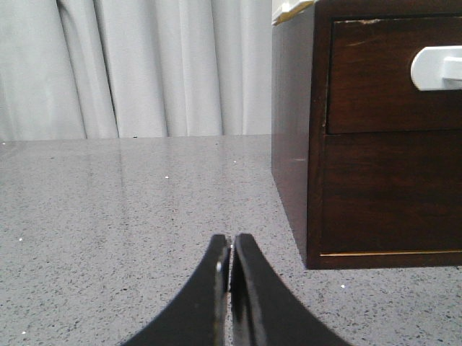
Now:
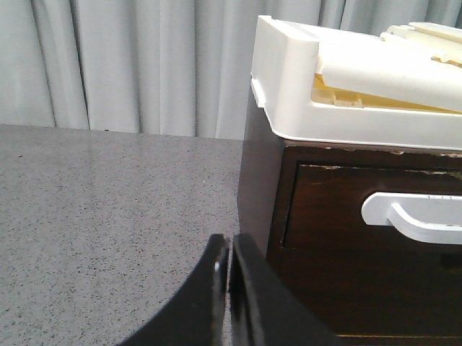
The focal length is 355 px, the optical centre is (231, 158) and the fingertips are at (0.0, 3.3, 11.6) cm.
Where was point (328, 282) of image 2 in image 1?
[385, 177]
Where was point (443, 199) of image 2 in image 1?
out of view
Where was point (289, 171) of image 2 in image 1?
[324, 31]
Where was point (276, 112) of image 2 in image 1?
out of view
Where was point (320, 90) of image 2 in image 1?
out of view
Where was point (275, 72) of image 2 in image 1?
out of view
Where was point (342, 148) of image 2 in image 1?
out of view
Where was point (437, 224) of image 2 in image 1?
out of view
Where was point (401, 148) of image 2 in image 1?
out of view
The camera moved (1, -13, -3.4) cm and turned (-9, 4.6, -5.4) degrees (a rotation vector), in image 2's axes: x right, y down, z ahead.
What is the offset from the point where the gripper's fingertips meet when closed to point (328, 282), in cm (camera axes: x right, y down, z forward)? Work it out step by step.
Same point in image 1: (385, 177)
Lens distortion: small
Without the rotation = (385, 177) rotated by (9, -4.6, 5.4) degrees = (353, 134)
Shift in y = 134 - 282 = -148 px
Pixels from centre = 134 - 158 = -24 px
Depth = (focal length * move down - pixels from centre * move ahead) / shift = (355 * (-13) - (-24) * (-3.4)) / (-148) = (-4615 - 81.6) / (-148) = -4696.6 / (-148) = 31.7 cm
Right of the camera = (x - centre x) * depth / focal length = (328 - 231) * 31.7 / 355 = 8.7 cm
Down from the camera = (y - centre y) * depth / focal length = (282 - 158) * 31.7 / 355 = 11.1 cm
Offset = (right, down, depth) - fingertips = (8.7, 11.1, 31.7) - (0.0, 3.3, 11.6) = (8.7, 7.8, 20.1) cm
Between the fingers? no
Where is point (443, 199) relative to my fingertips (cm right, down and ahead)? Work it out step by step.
Same point in image 1: out of view, so can't triangulate
Estimated depth ≈ 27.9 cm
Right of the camera ≈ 16.5 cm
Down from the camera ≈ 3.2 cm
Offset = (right, down, depth) - fingertips = (16.5, 3.2, 27.9) - (0.0, 3.3, 11.6) = (16.5, -0.1, 16.3) cm
Between the fingers? no
